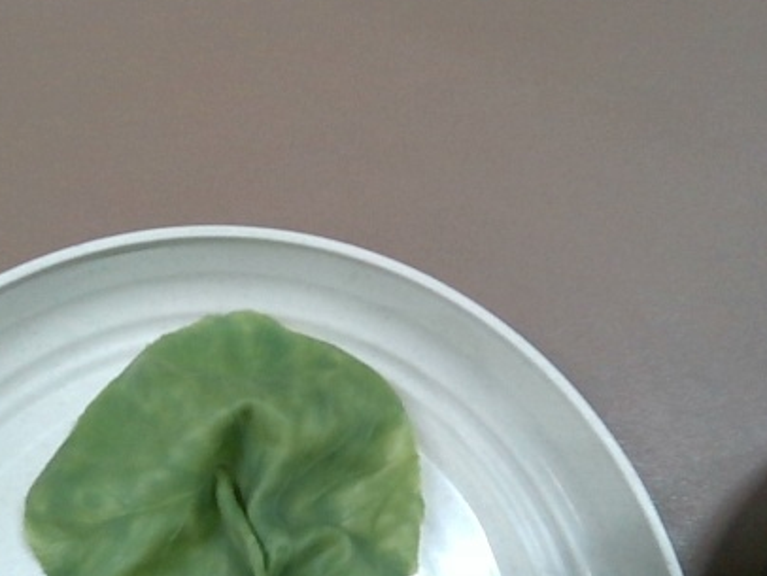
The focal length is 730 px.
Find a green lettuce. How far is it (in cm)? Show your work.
Position in the image: (248, 450)
Opposite edges: (43, 473), (422, 516)
Size in the image = √((422 − 43)² + (516 − 473)²) = 381 px
True size ≈ 8.7 cm
Depth = focal length × true size / size in the image = 730 × 8.7 / 381 = 16.7 cm
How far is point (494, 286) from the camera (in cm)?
20.6
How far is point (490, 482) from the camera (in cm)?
18.0
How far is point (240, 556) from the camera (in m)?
0.16
